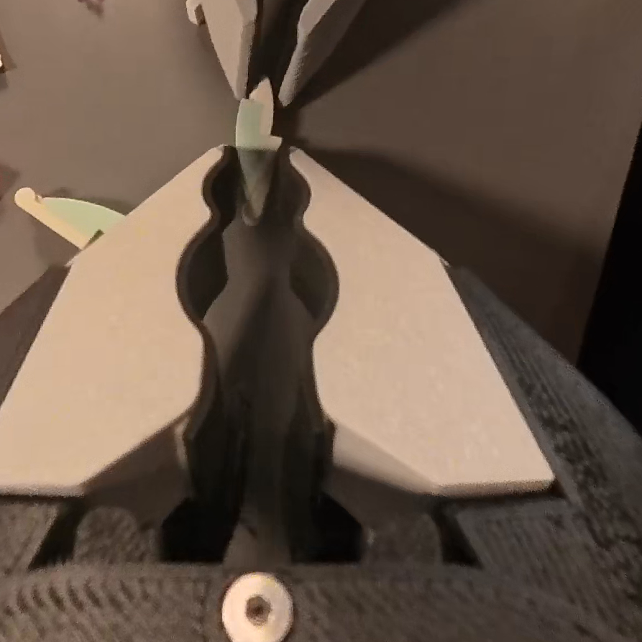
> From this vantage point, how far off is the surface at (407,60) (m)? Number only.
0.154
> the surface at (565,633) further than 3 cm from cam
yes
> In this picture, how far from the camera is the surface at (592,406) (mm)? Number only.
80
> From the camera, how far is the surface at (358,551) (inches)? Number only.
5.7
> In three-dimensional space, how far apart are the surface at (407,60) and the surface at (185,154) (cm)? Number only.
6.7
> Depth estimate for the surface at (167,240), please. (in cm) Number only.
9.8
